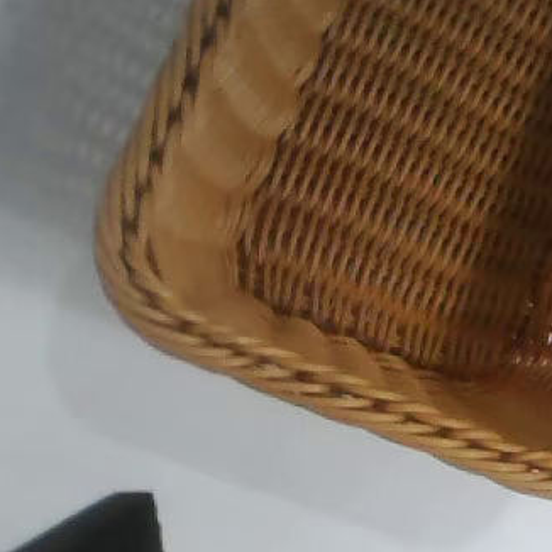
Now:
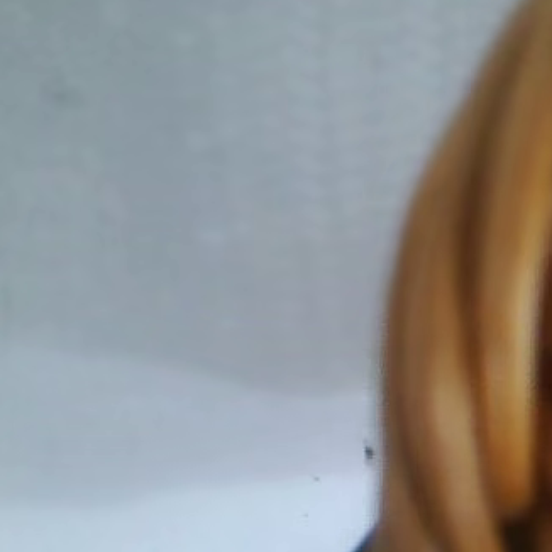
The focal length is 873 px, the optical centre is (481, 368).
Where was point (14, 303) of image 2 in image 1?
out of view
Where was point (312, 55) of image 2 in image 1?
out of view
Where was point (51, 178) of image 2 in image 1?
out of view
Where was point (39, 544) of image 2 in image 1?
out of view
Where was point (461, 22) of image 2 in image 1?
out of view
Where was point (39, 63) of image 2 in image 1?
out of view
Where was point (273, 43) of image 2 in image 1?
out of view
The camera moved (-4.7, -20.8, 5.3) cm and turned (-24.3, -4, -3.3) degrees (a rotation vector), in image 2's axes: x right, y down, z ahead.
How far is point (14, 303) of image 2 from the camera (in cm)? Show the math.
Match in image 1: out of view, so can't triangulate
Depth by eye ~ 19.4 cm
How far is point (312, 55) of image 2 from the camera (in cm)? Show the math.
Match in image 1: out of view, so can't triangulate
Depth by eye ~ 19.1 cm
